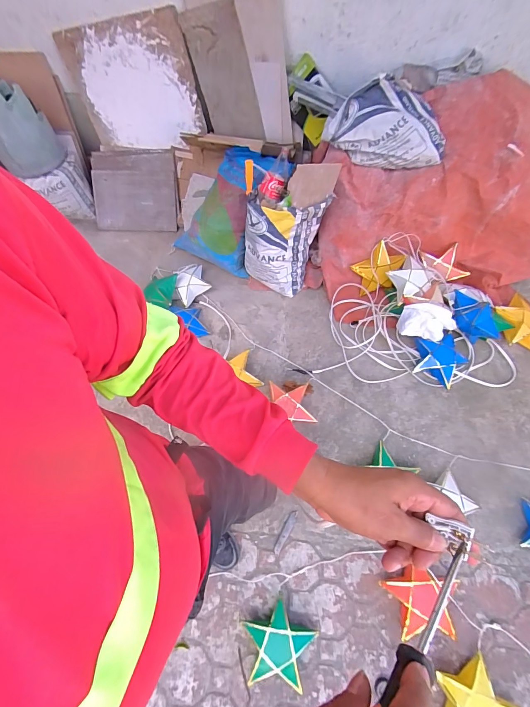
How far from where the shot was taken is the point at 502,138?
1.385 metres

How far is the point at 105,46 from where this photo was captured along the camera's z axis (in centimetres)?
150.7

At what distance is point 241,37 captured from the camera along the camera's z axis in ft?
4.663

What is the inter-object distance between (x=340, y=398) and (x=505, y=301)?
99.6 cm

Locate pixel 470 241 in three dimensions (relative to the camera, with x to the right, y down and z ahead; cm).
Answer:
(99.9, -54.6, 160.0)

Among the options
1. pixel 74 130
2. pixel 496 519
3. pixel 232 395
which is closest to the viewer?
pixel 232 395

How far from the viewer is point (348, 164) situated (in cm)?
155.6

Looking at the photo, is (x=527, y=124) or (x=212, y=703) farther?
(x=527, y=124)

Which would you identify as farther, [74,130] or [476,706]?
[74,130]

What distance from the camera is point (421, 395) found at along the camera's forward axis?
1.456 metres

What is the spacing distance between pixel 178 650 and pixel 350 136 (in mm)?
2102

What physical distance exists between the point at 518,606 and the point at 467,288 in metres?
1.228

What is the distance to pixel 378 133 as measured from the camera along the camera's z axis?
4.610 ft

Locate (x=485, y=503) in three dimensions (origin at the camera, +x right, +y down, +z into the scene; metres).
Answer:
(0.859, 0.582, 1.280)

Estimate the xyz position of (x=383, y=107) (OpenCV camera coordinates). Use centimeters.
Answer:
(51.0, -105.9, 141.4)

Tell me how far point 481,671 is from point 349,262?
62.41 inches

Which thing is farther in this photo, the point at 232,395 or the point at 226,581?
the point at 226,581

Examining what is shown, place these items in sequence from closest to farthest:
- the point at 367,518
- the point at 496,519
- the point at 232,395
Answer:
the point at 367,518, the point at 232,395, the point at 496,519

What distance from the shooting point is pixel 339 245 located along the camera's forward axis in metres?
1.639

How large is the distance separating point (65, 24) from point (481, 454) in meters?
2.568

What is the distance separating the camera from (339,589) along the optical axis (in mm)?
1159

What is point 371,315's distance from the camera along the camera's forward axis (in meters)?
1.609

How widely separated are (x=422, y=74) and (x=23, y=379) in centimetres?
200.4
